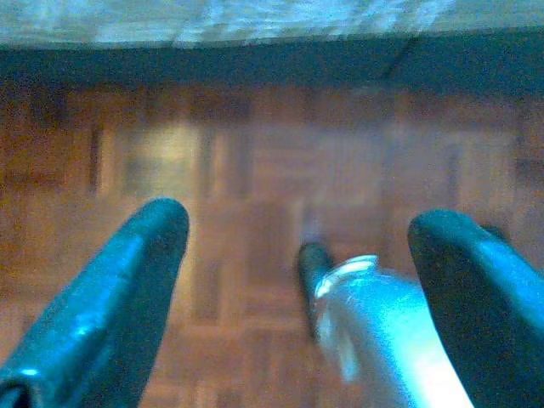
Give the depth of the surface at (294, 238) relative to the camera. The camera is 65.3 centimeters from the surface at (294, 238).
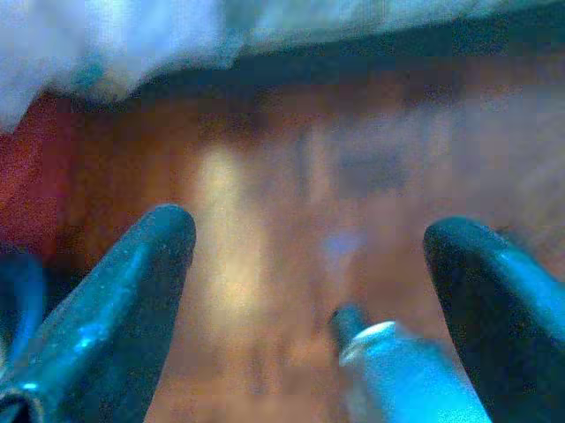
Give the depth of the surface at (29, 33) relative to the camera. The camera is 34.1 centimeters from the surface at (29, 33).
